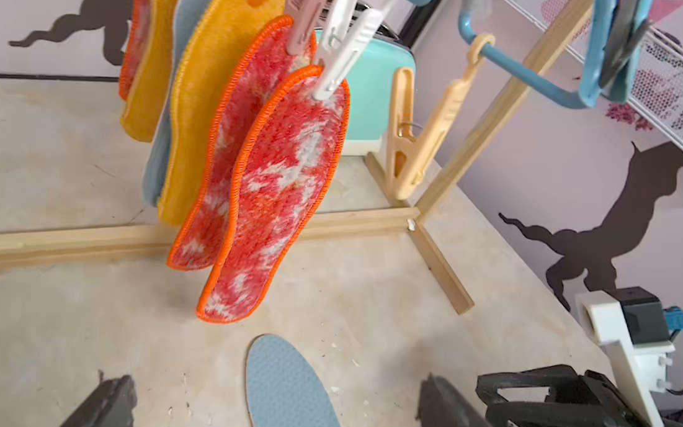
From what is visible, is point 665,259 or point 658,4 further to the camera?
point 665,259

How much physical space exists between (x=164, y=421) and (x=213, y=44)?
28.4 centimetres

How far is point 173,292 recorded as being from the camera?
1.343 feet

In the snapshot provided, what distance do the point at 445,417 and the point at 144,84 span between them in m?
0.301

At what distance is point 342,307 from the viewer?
515mm

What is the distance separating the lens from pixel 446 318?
601mm

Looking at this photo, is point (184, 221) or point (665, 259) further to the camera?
point (665, 259)

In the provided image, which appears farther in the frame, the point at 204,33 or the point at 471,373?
the point at 471,373

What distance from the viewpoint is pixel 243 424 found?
375 mm

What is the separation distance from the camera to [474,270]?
0.705 m

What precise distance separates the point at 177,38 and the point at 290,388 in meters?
0.314

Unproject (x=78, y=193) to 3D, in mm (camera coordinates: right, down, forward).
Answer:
(-289, -20, 414)

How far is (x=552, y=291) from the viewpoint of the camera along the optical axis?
2.813ft

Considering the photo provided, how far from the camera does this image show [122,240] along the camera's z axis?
1.254 ft

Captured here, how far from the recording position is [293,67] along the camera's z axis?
0.830ft

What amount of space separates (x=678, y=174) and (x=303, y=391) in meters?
0.630

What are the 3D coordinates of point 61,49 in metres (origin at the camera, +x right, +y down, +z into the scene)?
(-0.390, -0.213, 0.503)

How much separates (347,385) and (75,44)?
0.541m

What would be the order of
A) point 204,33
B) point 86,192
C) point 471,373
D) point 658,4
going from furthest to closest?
point 658,4
point 471,373
point 86,192
point 204,33

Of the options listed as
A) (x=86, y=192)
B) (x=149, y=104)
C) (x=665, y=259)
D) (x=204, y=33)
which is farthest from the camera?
(x=665, y=259)

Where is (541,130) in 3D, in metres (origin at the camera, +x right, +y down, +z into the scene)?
(0.347, -0.145, 0.812)

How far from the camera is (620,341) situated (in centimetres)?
36.1

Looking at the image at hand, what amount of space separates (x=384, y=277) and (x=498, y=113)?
0.240 meters
